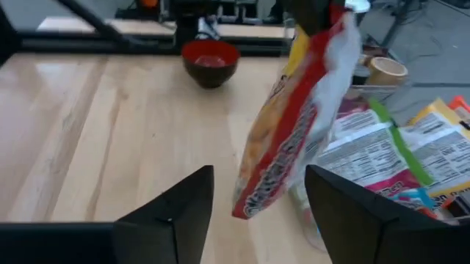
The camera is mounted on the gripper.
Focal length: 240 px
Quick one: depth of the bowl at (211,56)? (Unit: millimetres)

501 mm.

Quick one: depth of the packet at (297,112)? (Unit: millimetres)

127 mm.

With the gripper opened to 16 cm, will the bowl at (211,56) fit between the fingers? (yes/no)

Yes.

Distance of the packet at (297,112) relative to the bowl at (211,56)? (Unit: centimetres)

41.3 cm.

